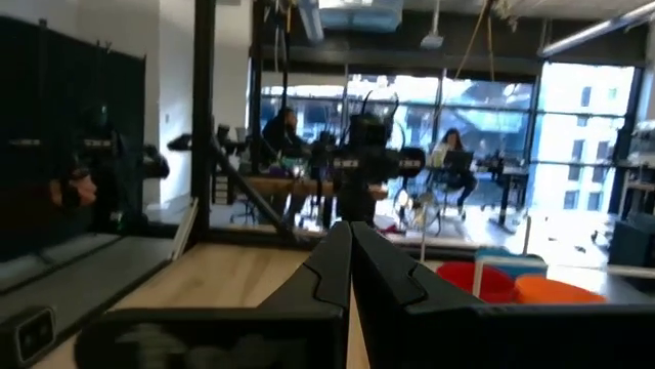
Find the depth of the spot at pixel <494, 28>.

14.8 ft

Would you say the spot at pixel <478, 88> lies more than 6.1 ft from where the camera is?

yes

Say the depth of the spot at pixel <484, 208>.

14.9 ft

